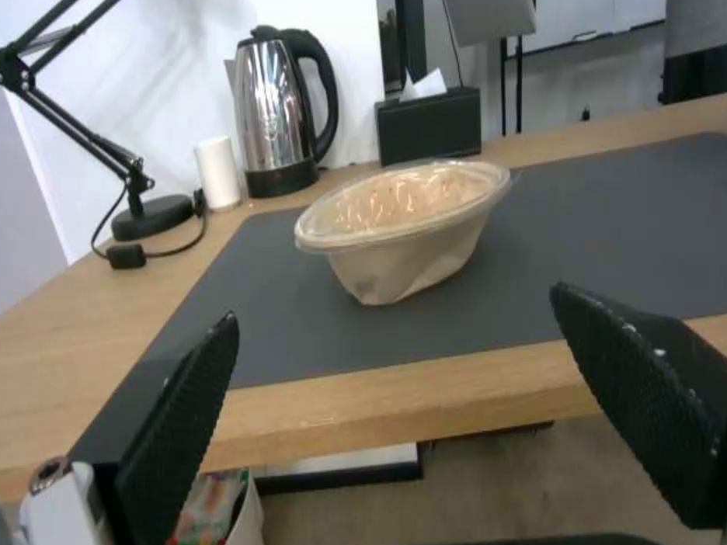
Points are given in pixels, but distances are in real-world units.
From the spot at 321,446 to the spot at 222,182 it is 556mm.
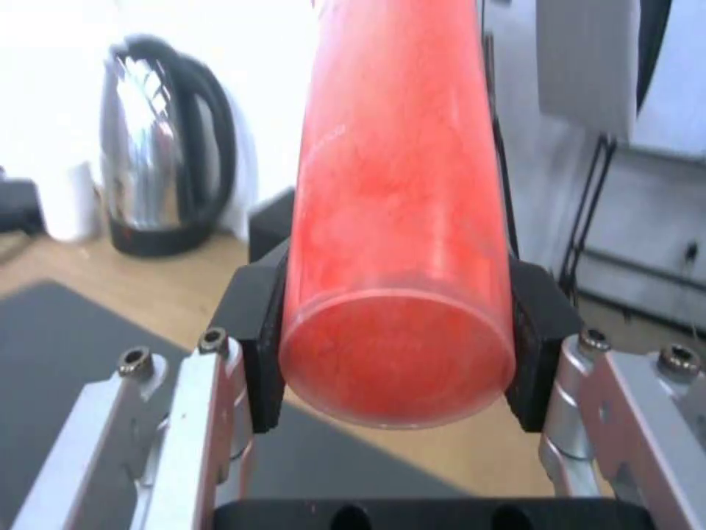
From the spot at 653,250 to the spot at 600,118 it is 1480mm.
